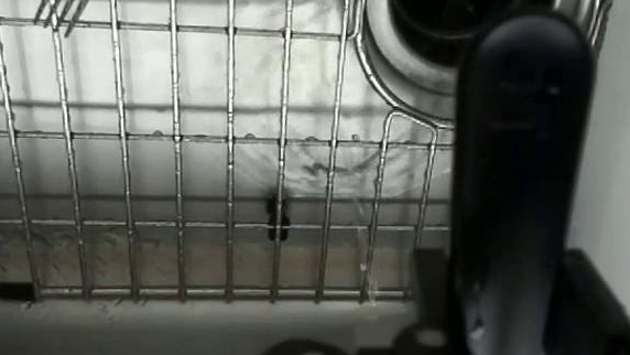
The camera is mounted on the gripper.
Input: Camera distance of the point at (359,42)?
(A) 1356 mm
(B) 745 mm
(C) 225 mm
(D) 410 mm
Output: (D) 410 mm
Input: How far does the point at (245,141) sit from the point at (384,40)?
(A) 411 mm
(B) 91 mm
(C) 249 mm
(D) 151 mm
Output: (B) 91 mm
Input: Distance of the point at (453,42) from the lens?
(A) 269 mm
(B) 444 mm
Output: (B) 444 mm
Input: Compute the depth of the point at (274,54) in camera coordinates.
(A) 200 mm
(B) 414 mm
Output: (B) 414 mm
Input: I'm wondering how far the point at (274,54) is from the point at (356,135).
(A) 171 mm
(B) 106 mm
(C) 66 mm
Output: (C) 66 mm
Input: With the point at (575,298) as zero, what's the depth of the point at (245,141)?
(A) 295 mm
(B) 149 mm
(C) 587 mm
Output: (A) 295 mm
